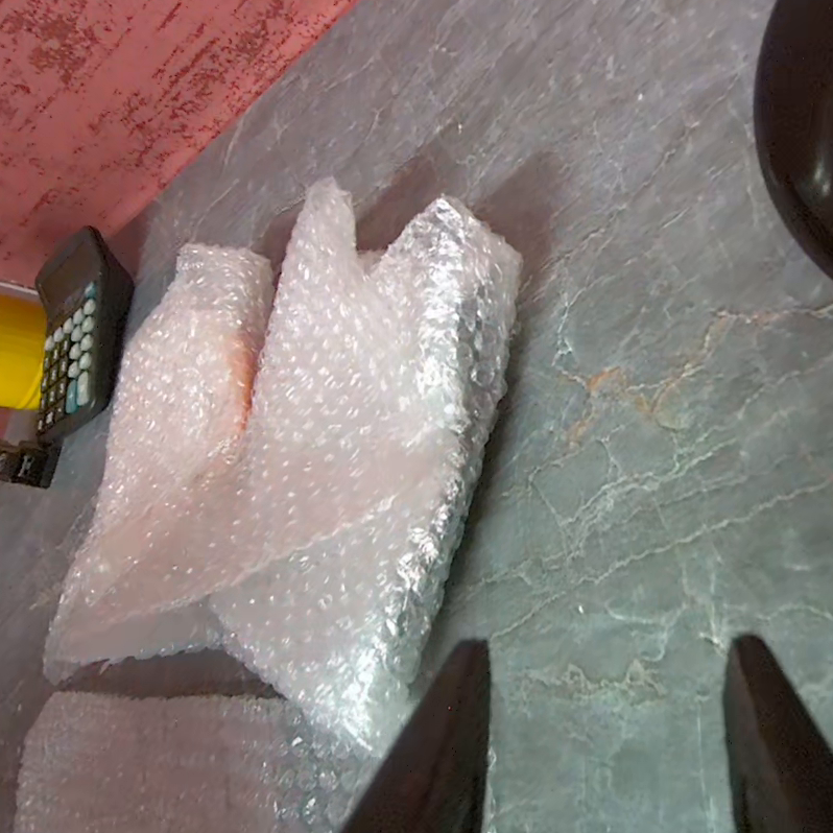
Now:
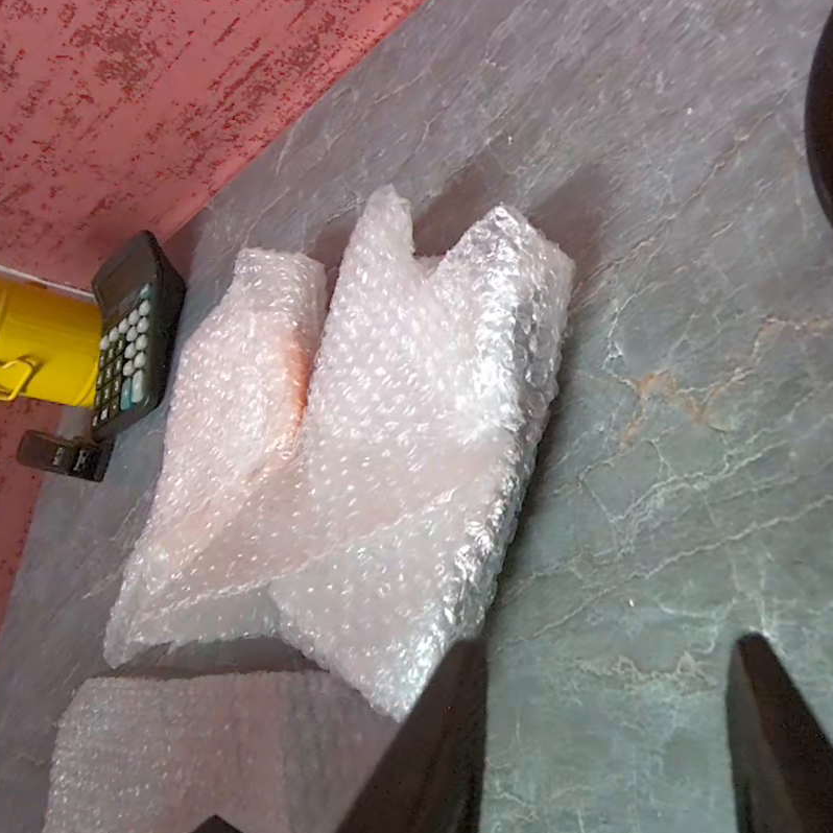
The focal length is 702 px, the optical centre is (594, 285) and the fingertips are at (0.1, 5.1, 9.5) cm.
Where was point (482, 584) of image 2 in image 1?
[427, 593]
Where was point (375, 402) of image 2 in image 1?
[317, 404]
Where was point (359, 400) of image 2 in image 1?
[302, 401]
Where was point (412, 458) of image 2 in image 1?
[354, 462]
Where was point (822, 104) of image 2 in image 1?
[770, 89]
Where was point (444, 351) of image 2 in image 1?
[386, 350]
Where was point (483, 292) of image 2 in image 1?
[426, 288]
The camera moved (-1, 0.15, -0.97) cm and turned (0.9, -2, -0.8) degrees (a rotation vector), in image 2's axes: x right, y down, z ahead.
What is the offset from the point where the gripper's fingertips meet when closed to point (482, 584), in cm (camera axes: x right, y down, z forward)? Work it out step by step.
In image 1: (427, 593)
Lens distortion: small
Without the rotation = (427, 593) rotated by (-0.9, 2, 0.8) degrees = (447, 602)
Shift in x = 447 - 482 = -35 px
Pixels from centre = 447 - 594 = -147 px
Depth = (focal length × move right - pixels from centre × move ahead) / shift = (702 × (-1) - (-147) × (-0.97)) / (-35) = (-702 - 142.59) / (-35) = -844.59 / (-35) = 24.1 cm
Right of the camera ≈ -3.8 cm
Down from the camera ≈ 9.6 cm
From the fingertips = (right, down, depth) - fingertips = (-3.8, 9.6, 24.1) - (0.1, 5.1, 9.5) = (-3.9, 4.5, 14.6) cm
Between the fingers? no
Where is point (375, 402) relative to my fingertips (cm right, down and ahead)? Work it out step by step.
In image 1: (317, 404)
Lens distortion: small
Without the rotation = (317, 404) rotated by (-0.9, 2, 0.8) degrees = (343, 410)
Shift in x = 343 - 375 = -32 px
Pixels from centre = 343 - 594 = -251 px
Depth = (focal length × move right - pixels from centre × move ahead) / shift = (702 × (-1) - (-251) × (-0.97)) / (-32) = (-702 - 243.47) / (-32) = -945.47 / (-32) = 29.5 cm
Right of the camera ≈ -9.2 cm
Down from the camera ≈ 4.6 cm
From the fingertips = (right, down, depth) - fingertips = (-9.2, 4.6, 29.5) - (0.1, 5.1, 9.5) = (-9.3, -0.5, 20.0) cm
Between the fingers? no
